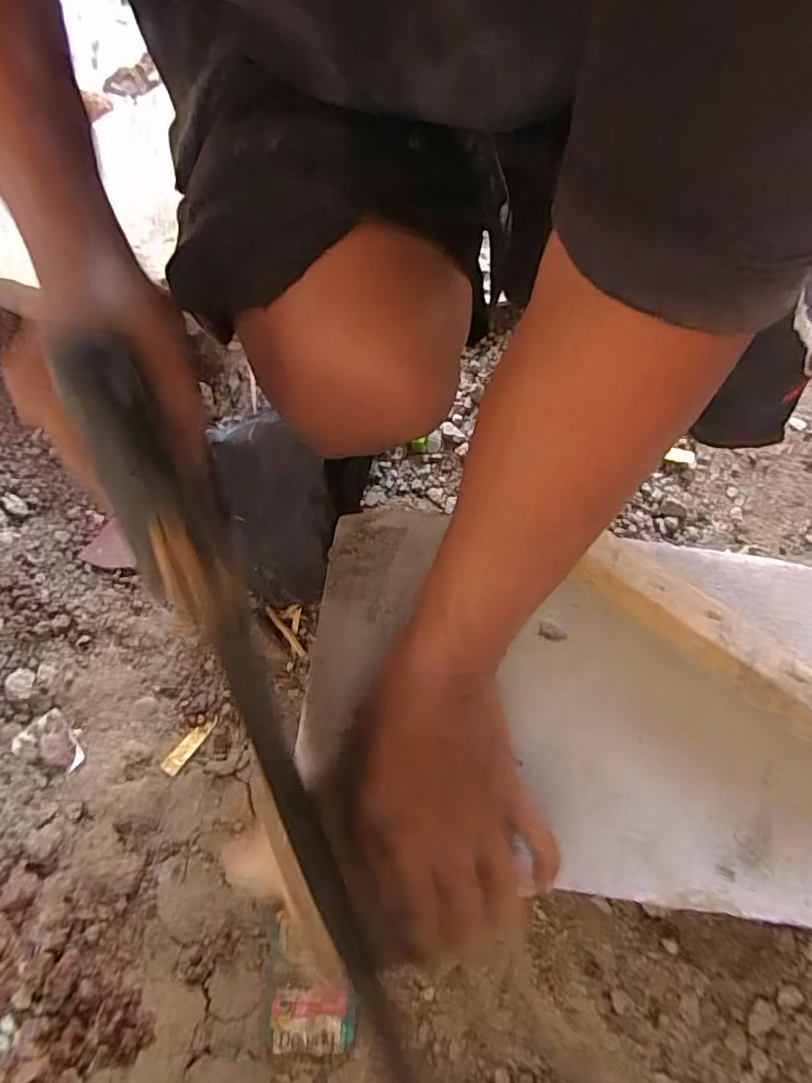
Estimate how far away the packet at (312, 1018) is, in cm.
46.4
